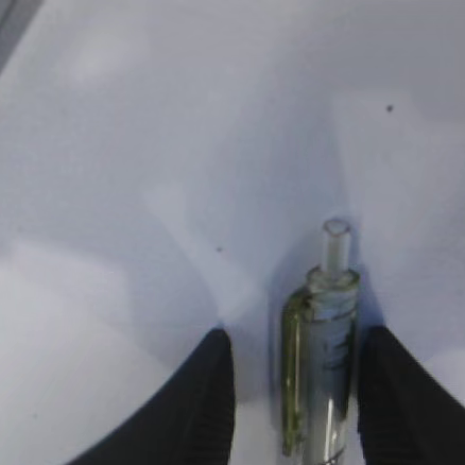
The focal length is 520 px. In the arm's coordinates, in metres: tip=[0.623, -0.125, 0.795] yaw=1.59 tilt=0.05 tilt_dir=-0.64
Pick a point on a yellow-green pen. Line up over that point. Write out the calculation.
Yellow-green pen: at (320, 360)
Spot straight below the gripper: (294, 343)
Error right in the picture ≈ 0.005 m
Error up in the picture ≈ 0.005 m (measured in the arm's xy plane; from this camera angle, the point appears below the landing spot)
Picture right, in the arm's axes = (cos(yaw), sin(yaw)) = (cos(1.59), sin(1.59)) = (-0.019, 1.000)
Picture up, in the arm's axes = (-sin(yaw), cos(yaw)) = (-1.000, -0.019)
Move = error right * picture right + error up * picture up = 0.005 * (-0.019, 1.000) + 0.005 * (-1.000, -0.019) = (-0.005, 0.005) m
Goal = tip + move = (0.623, -0.125) + (-0.005, 0.005) = (0.618, -0.120) m
Length of the move = sqrt((-0.005)^2 + 0.005^2) = 0.007 m
Lined up before the move (within 0.02 m)? 0.007 < 0.02, so yes
